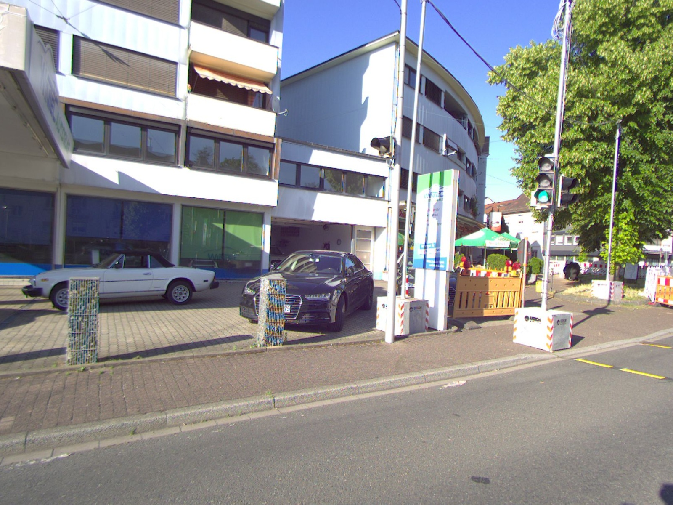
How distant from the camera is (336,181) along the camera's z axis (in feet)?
77.6

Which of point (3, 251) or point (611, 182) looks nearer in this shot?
point (3, 251)

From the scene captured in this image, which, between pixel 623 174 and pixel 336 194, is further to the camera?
pixel 336 194

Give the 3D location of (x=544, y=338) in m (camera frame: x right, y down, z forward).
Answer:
(3.58, 1.41, 7.01)

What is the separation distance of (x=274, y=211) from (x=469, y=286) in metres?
10.8

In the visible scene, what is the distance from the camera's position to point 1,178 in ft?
44.7

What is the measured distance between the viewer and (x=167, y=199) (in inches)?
631

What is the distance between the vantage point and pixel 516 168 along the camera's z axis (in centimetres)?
1647

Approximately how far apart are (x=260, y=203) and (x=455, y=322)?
11246 mm

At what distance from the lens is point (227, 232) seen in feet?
56.7

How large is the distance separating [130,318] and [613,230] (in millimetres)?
16919

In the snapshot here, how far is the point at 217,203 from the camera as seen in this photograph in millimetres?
16935

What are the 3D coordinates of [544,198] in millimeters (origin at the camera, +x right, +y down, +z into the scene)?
(3650, -901, 7138)

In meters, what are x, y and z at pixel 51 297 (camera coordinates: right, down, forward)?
(-6.03, 0.91, 8.94)

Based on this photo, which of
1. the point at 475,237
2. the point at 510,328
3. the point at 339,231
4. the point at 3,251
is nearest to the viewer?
the point at 510,328

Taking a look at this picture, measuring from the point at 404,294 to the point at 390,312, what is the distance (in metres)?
1.64

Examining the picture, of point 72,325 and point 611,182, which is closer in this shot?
point 72,325

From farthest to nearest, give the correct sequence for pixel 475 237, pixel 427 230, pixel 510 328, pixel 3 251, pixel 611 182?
1. pixel 475 237
2. pixel 611 182
3. pixel 3 251
4. pixel 427 230
5. pixel 510 328

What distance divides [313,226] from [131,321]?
17592 millimetres

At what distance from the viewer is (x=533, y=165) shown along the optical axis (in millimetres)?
7221

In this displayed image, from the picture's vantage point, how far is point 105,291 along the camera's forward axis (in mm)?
9463

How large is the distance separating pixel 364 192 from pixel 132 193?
10241mm

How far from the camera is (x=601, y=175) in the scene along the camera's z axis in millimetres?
15718
